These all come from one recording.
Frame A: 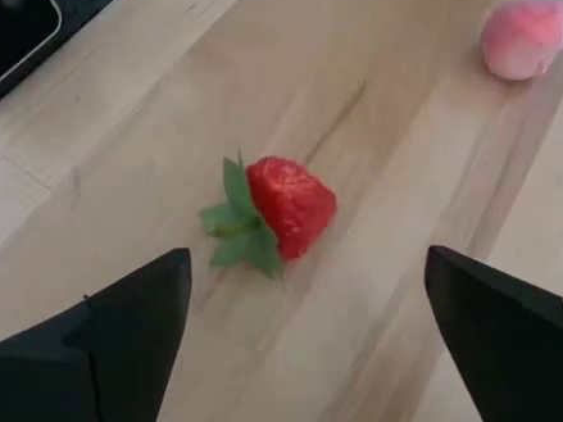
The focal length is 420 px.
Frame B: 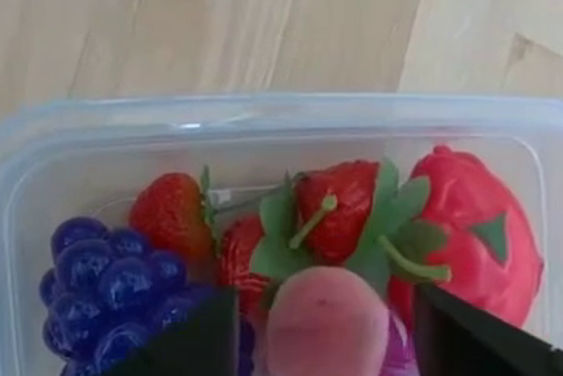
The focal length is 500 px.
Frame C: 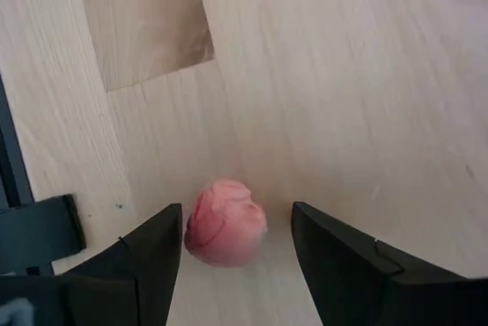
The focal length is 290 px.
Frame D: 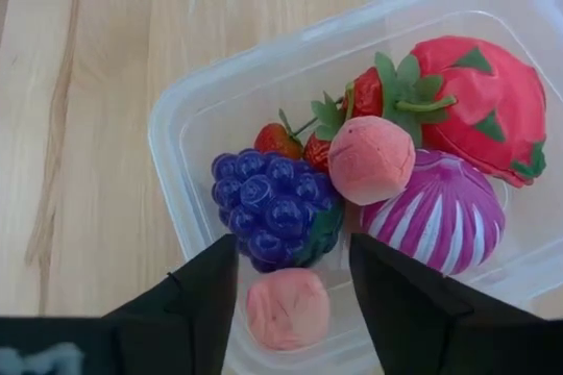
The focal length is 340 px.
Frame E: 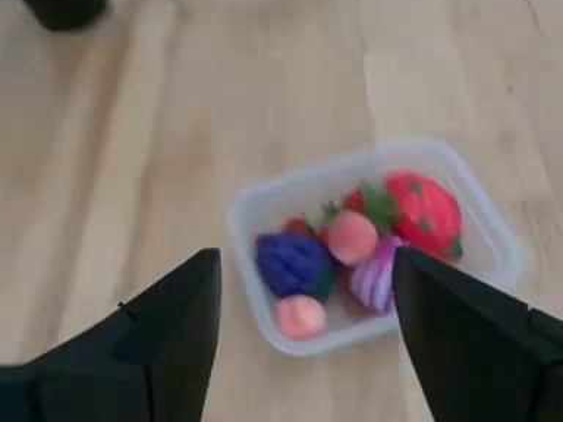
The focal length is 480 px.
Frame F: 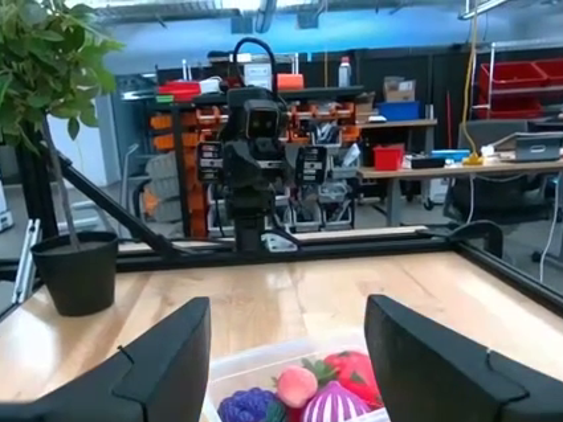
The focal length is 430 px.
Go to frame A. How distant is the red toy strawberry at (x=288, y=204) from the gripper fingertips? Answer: about 19 mm
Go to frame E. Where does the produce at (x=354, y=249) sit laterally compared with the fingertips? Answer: 48 mm to the right
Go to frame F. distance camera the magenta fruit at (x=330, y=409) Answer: about 301 mm
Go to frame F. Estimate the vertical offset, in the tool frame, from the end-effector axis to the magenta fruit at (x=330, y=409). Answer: 162 mm down
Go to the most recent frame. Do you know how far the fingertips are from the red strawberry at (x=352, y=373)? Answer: about 262 mm
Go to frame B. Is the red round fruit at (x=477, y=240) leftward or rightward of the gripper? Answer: right
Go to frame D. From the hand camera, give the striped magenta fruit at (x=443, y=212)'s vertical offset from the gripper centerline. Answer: 7 mm up
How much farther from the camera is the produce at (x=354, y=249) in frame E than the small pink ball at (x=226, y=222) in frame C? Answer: 199 mm
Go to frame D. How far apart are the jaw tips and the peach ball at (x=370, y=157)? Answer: about 41 mm
